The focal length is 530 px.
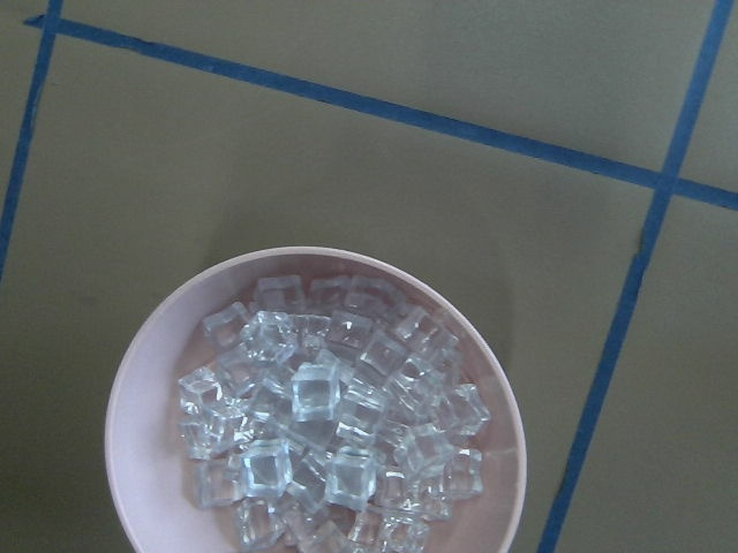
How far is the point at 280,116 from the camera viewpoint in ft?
1.112

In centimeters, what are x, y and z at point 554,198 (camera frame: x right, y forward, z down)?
(11.1, 32.4, -4.6)

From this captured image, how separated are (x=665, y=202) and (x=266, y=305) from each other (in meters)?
0.242

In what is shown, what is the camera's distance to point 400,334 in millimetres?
285

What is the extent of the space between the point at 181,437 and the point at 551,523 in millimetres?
235

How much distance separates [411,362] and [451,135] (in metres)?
0.142

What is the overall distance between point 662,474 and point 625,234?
0.493ft

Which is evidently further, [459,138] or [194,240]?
[194,240]

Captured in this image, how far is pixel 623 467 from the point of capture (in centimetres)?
33.1

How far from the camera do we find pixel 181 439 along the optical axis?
1.010 ft

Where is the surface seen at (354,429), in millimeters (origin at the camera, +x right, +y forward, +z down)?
(-9, 289, 84)

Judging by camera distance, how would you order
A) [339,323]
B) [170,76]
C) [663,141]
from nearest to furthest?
[339,323], [663,141], [170,76]

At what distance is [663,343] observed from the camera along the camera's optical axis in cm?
32.3

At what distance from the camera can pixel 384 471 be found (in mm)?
293

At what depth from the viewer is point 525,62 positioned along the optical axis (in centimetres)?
32.1

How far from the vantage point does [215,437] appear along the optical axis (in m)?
0.301

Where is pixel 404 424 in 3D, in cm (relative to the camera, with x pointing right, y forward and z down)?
(1.8, 28.8, 8.1)

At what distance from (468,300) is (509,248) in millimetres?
40

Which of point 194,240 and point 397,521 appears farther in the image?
point 194,240

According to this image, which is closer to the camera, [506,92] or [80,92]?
[506,92]

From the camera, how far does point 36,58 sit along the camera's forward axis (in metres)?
0.354

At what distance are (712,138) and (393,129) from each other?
7.38 inches

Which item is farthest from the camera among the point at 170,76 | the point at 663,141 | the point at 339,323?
the point at 170,76
